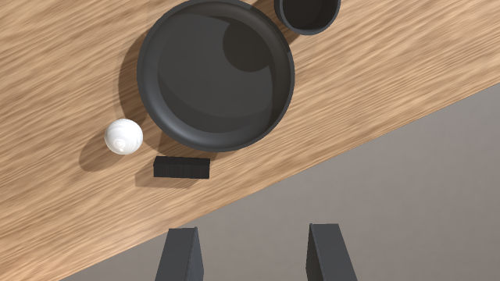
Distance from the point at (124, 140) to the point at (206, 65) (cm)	12
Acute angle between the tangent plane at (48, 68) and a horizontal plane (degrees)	0
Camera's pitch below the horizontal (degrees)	65
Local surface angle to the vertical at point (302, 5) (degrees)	90
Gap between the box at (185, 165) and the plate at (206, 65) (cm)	2
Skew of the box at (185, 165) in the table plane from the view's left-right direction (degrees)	6
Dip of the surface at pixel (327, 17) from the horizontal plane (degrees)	88
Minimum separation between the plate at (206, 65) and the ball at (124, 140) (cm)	2
